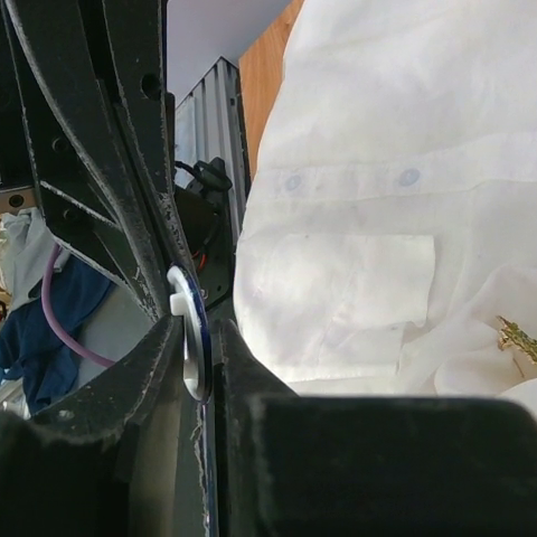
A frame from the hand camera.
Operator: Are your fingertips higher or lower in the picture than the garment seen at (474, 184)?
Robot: lower
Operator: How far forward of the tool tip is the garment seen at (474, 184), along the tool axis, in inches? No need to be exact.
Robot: 5
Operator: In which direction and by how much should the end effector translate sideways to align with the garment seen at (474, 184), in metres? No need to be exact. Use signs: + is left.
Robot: -0.15
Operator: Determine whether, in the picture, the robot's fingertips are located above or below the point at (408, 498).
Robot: above
